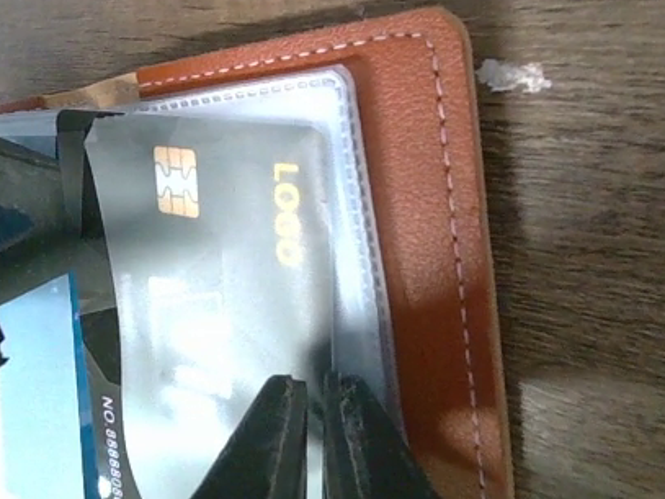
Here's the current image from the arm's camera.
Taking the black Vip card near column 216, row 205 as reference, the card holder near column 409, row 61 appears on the right side in the photo.
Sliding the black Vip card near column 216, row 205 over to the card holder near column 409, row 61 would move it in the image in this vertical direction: up.
